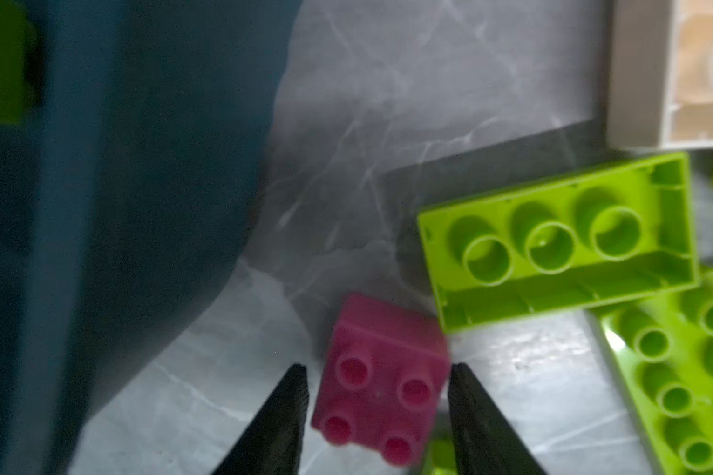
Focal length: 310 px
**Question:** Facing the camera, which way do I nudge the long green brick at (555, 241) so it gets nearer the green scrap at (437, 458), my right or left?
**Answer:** right

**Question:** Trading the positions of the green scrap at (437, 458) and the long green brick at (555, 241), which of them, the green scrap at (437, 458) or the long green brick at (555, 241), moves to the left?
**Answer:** the long green brick

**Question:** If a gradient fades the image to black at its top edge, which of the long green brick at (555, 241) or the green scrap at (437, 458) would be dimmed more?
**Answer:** the long green brick

